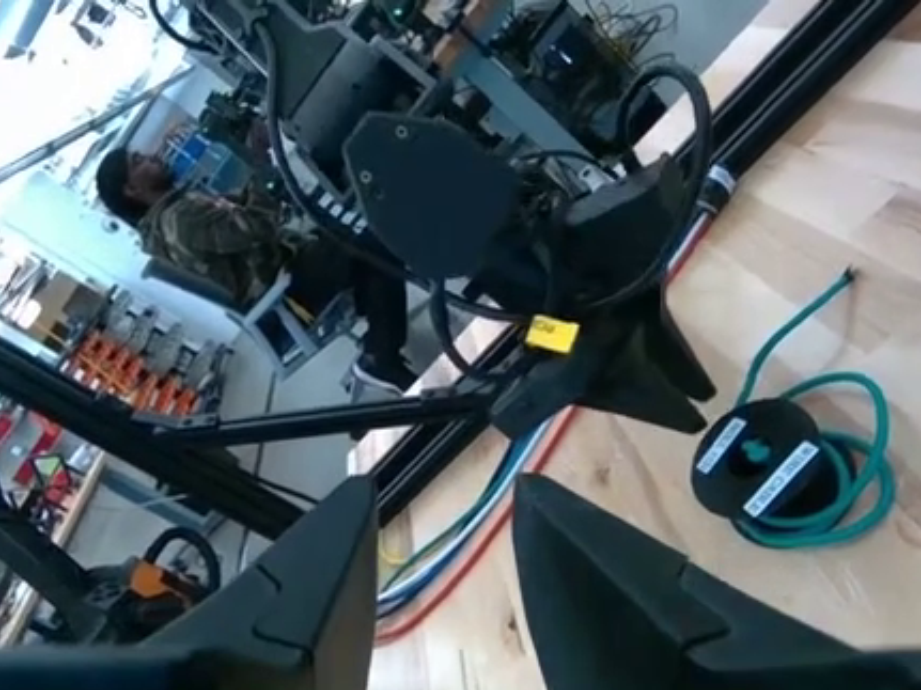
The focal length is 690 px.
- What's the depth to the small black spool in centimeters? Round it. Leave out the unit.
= 35
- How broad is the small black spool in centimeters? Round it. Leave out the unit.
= 6
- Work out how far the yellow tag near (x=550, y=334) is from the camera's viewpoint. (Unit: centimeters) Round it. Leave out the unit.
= 32
